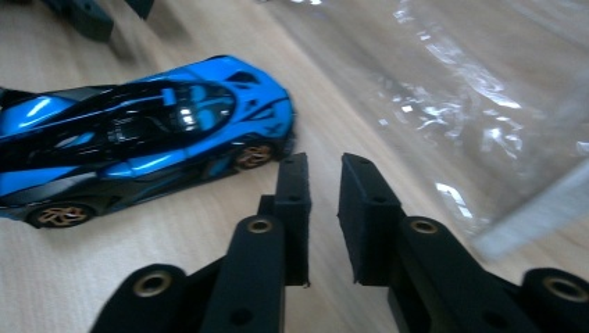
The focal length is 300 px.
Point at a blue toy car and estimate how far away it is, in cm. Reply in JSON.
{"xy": [140, 132], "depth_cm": 14.0}
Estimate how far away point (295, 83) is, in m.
0.20
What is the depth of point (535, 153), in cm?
17.7
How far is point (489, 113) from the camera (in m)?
0.19
